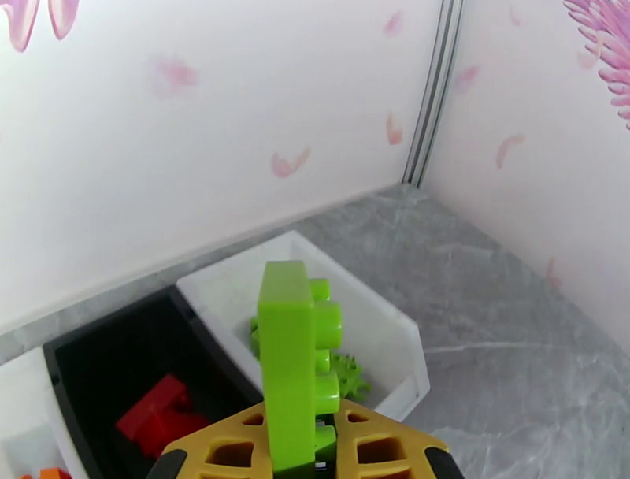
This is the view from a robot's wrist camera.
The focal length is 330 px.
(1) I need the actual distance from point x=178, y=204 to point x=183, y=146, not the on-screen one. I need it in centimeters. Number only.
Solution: 6.9
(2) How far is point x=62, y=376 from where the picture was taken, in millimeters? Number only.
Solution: 156
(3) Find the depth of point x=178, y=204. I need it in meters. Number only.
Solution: 0.356
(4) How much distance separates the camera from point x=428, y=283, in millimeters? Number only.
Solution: 390
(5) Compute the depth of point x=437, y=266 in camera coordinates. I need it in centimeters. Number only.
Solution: 41.7
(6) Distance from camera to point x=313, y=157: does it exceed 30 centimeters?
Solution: yep
